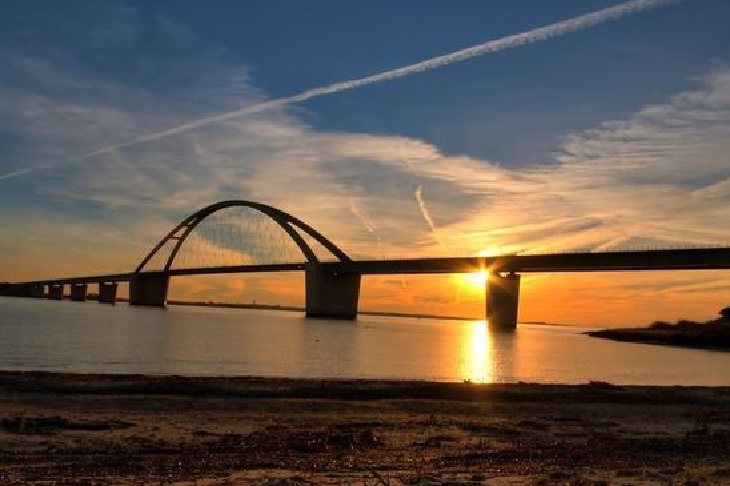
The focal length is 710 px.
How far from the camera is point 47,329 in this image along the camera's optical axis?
166ft

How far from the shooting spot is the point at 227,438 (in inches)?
470

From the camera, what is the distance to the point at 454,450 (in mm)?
11385

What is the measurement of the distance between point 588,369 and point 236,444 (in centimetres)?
3446

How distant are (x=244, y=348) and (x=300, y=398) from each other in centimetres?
2582

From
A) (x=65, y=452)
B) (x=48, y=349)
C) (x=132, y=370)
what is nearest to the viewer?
(x=65, y=452)

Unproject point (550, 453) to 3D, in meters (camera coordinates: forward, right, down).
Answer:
(11.10, 2.90, 3.29)

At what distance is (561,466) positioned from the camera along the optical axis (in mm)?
9659

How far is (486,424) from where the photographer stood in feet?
48.9

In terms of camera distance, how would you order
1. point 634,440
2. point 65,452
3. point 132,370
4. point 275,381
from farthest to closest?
point 132,370, point 275,381, point 634,440, point 65,452

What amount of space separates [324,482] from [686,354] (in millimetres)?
66948

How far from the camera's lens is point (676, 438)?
13.5 m

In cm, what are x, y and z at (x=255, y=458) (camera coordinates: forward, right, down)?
(1012, -158, 311)

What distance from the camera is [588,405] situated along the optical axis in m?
19.6

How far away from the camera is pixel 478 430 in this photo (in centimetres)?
1399

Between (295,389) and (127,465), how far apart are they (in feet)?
34.6

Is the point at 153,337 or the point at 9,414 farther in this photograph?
the point at 153,337

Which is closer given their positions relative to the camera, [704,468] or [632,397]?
[704,468]

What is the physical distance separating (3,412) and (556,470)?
10577mm

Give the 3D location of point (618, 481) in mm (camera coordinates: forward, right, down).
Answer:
(8210, 2918, 2747)

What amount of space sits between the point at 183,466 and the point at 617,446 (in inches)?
287

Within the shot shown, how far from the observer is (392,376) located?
99.5 feet

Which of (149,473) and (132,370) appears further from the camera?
(132,370)
